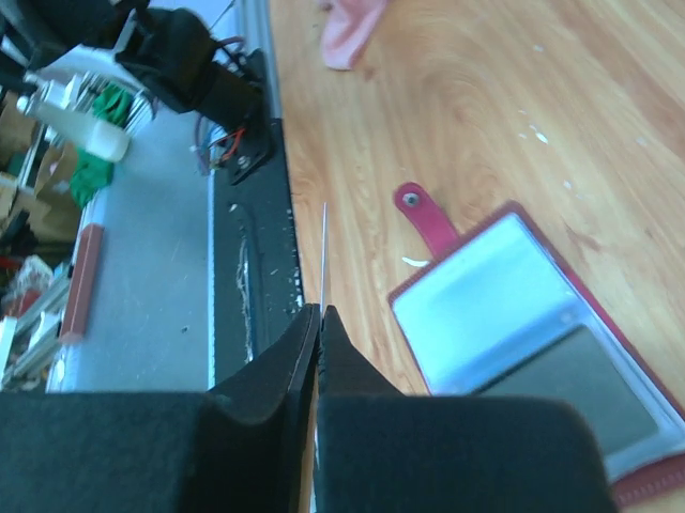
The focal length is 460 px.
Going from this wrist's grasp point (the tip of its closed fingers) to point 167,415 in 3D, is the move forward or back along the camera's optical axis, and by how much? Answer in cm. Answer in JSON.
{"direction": "back", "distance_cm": 11.6}

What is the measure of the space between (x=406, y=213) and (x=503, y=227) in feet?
0.22

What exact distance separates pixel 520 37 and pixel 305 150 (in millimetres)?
215

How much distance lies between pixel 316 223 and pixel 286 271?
0.05 metres

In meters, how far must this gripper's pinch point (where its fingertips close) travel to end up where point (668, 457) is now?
0.15

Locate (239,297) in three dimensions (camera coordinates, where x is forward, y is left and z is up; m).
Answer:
(0.439, 0.099, -0.039)

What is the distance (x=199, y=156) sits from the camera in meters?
0.61

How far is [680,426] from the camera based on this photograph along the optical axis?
181mm

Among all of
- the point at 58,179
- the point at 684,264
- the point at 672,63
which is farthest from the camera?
the point at 58,179

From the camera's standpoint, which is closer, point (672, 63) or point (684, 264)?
point (684, 264)

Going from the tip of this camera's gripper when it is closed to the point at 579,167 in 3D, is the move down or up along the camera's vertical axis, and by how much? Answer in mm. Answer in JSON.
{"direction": "up", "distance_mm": 69}

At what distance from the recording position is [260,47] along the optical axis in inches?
24.08

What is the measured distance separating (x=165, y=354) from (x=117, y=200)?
16.58 inches

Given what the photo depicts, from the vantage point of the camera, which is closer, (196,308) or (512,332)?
(512,332)

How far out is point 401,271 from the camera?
1.047 ft

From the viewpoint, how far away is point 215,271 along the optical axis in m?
0.48

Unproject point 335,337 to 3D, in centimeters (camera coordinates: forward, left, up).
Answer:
(11.1, 0.2, -1.9)

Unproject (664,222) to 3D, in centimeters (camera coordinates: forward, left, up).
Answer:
(21.9, -15.4, 1.6)

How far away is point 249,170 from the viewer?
50.1 cm

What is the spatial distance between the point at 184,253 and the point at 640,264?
470 mm

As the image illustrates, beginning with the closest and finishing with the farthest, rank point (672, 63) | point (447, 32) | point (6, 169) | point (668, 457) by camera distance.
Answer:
point (668, 457), point (672, 63), point (447, 32), point (6, 169)

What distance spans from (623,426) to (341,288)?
20.6 cm

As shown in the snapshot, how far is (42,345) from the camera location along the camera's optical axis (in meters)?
0.76

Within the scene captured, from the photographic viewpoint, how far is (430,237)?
1.006 feet

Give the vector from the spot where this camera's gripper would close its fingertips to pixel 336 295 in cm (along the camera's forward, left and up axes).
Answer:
(20.6, -0.3, -1.1)

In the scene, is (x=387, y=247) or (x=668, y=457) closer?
(x=668, y=457)

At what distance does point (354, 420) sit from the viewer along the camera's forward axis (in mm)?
32
